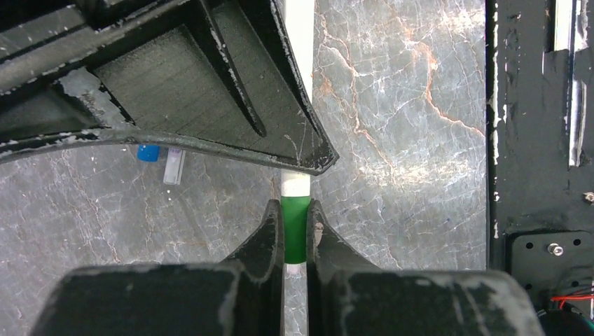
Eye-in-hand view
Prompt: Please tell me the depth of the green cap at column 295, row 231 as seen from the camera.
1) 0.10 m
2) 0.05 m
Response: 1

Prompt: Please tell me the depth of the blue cap at column 148, row 152 as seen from the camera.
1) 0.26 m
2) 0.08 m
3) 0.11 m
4) 0.17 m
Response: 1

Prompt: Range to pixel column 68, row 49?
1) 0.04 m
2) 0.12 m
3) 0.07 m
Response: 3

Prompt: What's the distance to pixel column 277, row 158 from the camera position?
1) 0.12 m
2) 0.07 m
Response: 1

